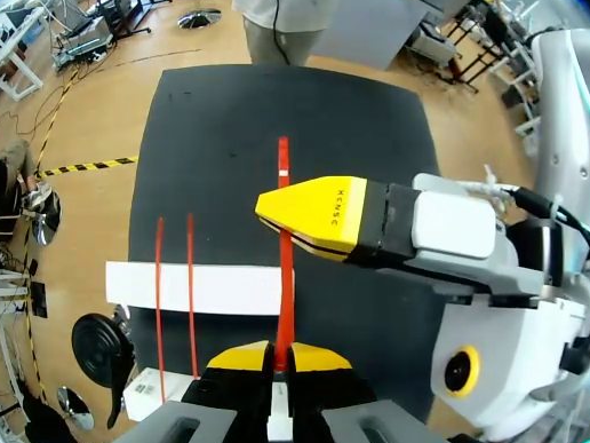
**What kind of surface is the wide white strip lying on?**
A flat black surface

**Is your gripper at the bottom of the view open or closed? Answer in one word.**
Closed

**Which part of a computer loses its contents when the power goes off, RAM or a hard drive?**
RAM

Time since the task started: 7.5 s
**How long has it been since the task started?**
7.5 s

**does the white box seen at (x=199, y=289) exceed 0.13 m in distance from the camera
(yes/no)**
Yes

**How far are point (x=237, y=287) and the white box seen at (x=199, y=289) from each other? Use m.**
0.051 m

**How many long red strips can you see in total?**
Three

